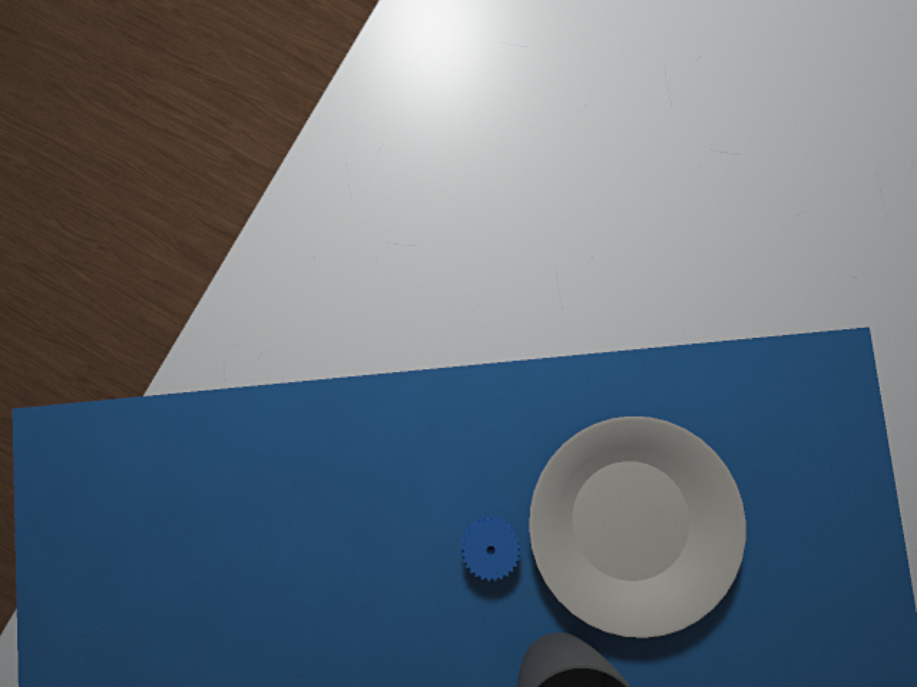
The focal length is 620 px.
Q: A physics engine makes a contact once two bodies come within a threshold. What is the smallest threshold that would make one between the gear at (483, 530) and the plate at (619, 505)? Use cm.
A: 0.9
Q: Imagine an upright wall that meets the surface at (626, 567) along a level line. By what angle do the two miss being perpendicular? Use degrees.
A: 0
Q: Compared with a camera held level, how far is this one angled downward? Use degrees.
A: 84
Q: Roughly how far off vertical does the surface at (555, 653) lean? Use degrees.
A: 6
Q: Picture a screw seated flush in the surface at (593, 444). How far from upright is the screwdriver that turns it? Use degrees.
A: 31
